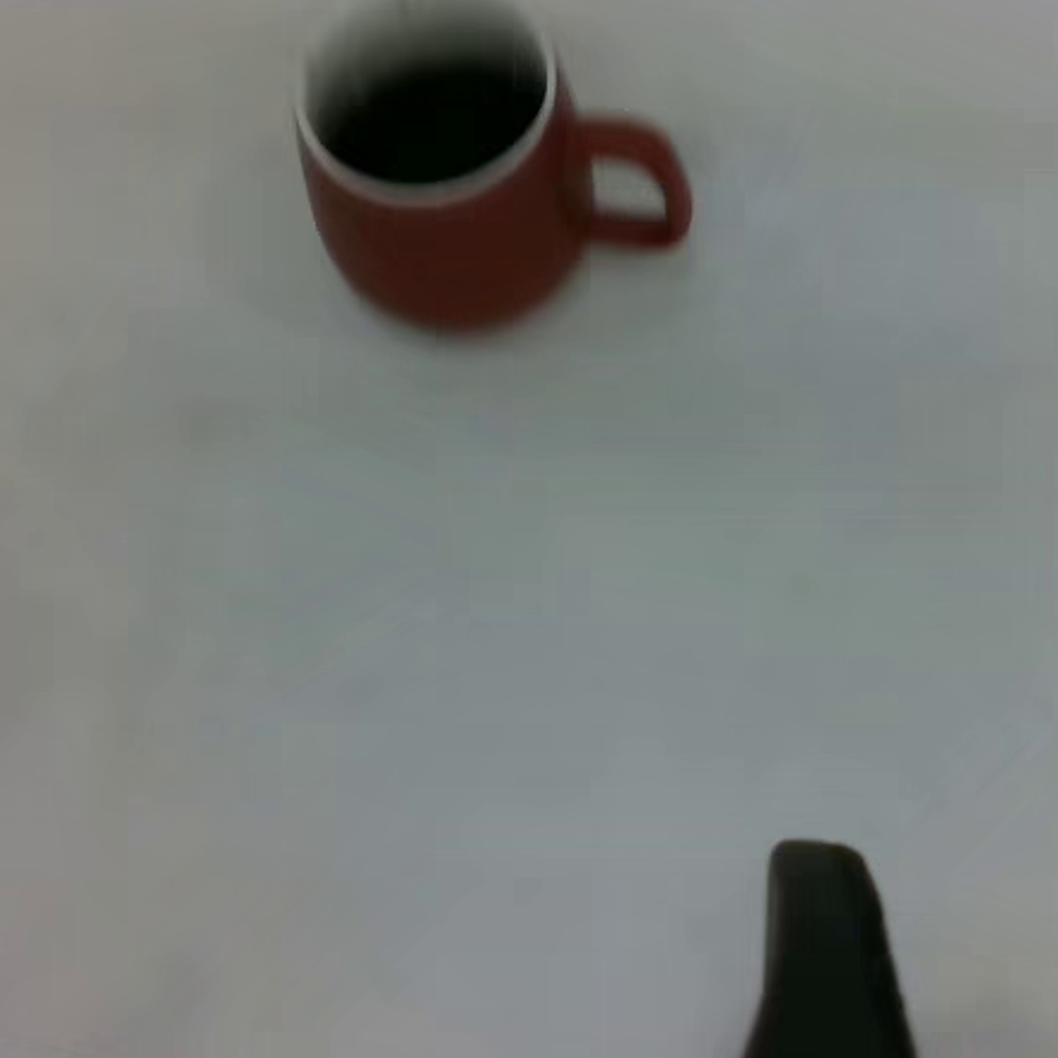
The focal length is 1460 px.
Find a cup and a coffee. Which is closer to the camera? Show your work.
Cup: pixel (449, 191), depth ≈ 44.3 cm
Coffee: pixel (427, 124), depth ≈ 51.4 cm
Depths: 44.3 < 51.4
Closer: cup
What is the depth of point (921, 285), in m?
0.512
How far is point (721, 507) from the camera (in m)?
0.487
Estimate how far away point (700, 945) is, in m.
0.439
